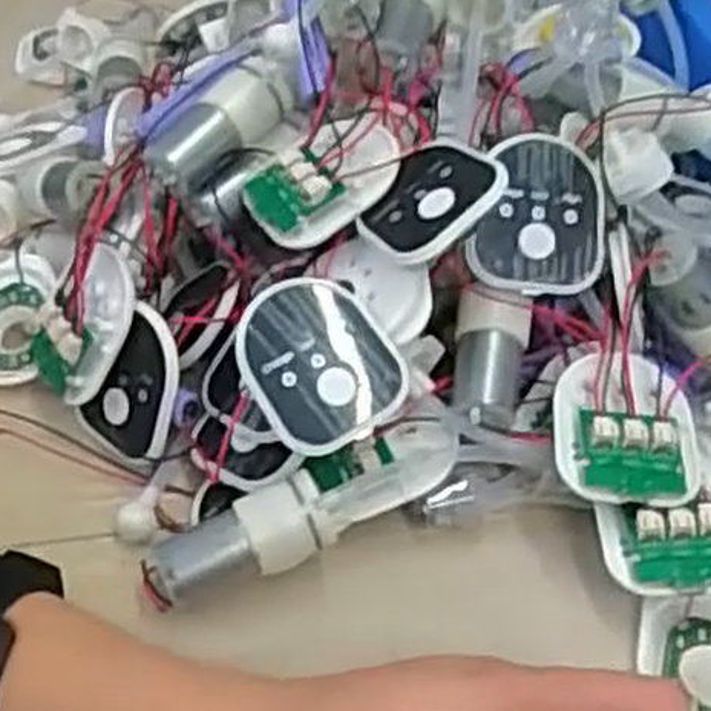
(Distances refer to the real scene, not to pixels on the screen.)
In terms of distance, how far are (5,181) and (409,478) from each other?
247 mm

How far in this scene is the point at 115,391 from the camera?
1.441 feet

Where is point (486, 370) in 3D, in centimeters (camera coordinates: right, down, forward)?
(4.7, 0.5, 42.3)

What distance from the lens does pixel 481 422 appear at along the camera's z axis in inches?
16.56

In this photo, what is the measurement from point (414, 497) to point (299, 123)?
0.157 metres

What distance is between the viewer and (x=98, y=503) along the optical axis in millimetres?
422

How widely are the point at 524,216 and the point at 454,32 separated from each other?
0.340 feet

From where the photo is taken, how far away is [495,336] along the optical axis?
42.8 cm

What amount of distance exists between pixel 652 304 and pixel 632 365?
0.041 metres

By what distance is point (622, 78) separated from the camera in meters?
0.482

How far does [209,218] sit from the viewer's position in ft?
1.471

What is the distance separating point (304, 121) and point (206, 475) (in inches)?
5.75

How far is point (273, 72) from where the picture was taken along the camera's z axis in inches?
17.52

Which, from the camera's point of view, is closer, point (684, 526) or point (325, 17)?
point (684, 526)

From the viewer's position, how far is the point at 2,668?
303mm

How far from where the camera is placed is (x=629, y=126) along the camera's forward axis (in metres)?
0.470

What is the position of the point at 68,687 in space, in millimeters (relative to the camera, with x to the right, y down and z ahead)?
(-74, 85, 300)

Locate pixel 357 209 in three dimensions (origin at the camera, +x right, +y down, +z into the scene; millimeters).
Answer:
(1, -53, 421)

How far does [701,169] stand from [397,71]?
0.178 m

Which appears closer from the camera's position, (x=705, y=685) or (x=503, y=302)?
(x=705, y=685)
